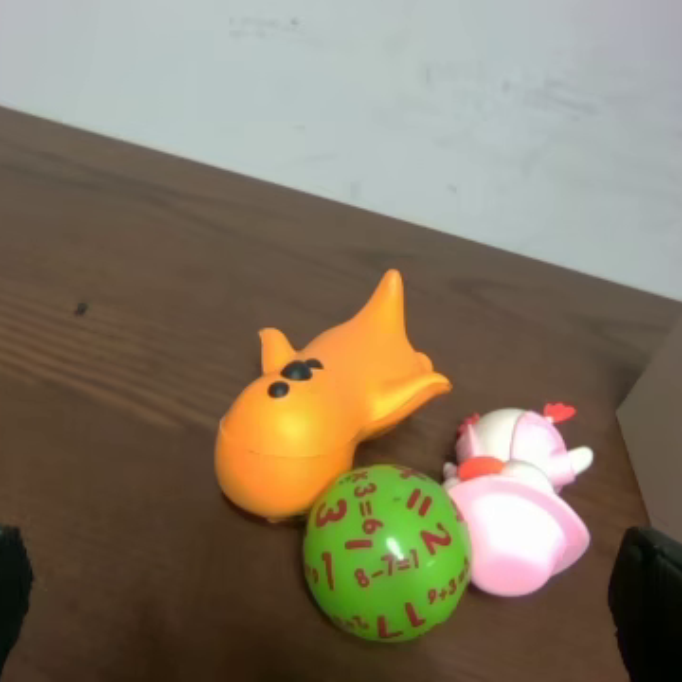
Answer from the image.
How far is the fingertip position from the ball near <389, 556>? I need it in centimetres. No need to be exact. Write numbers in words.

thirteen centimetres

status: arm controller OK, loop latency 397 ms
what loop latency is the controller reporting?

397 ms

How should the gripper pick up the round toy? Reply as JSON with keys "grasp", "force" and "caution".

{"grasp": "close the jaws around the middle on opposite sides", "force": "light to moderate", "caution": "it may roll, and neighbouring toys are very close"}

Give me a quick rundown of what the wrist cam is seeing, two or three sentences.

Three toys sit close together on a dark brown wood-look surface: an orange animal-shaped one, a green ball and a pink and white figure. A pale wall or panel runs behind them, and a plain light-coloured object is partly in view at the right edge. Dark gripper parts show at the lower left and right.

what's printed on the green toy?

It has red numbers and simple sums such as 8-7=1 printed on it.

